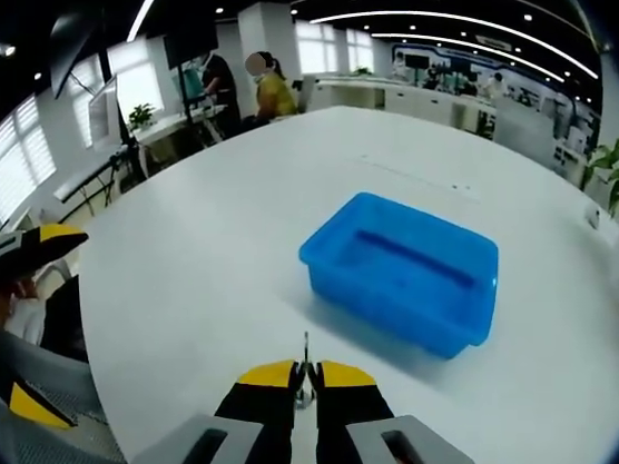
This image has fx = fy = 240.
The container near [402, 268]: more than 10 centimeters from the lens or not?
yes

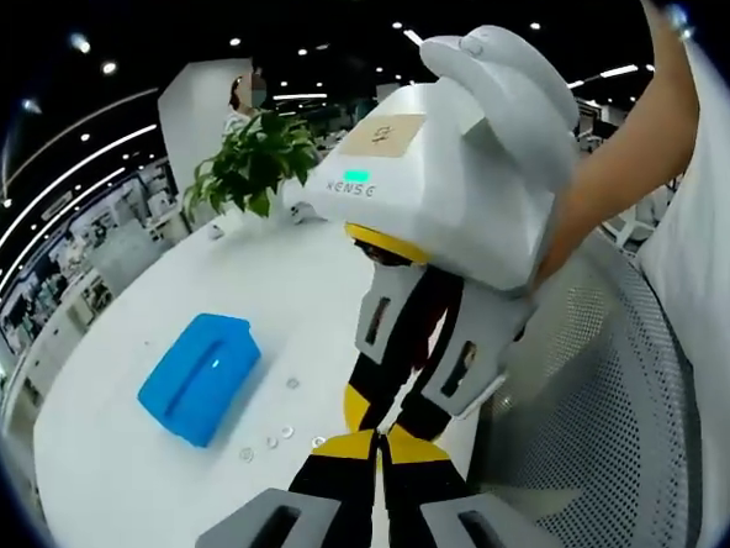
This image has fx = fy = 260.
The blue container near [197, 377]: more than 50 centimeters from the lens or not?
no

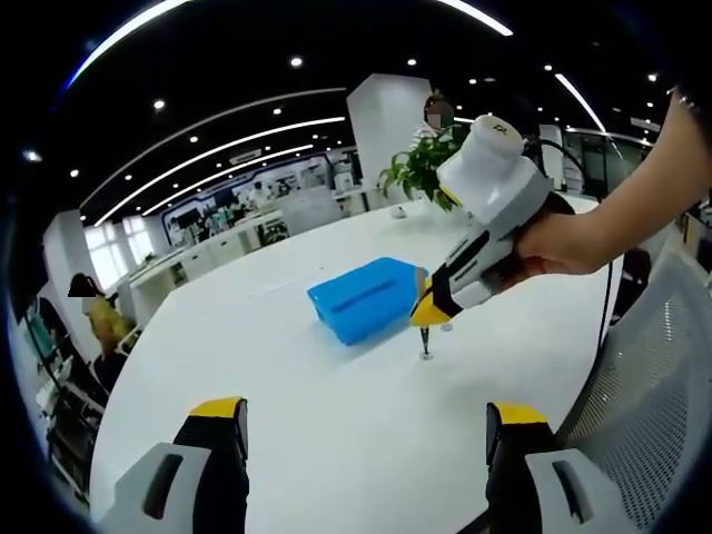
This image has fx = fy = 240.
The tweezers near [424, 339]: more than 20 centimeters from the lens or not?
yes

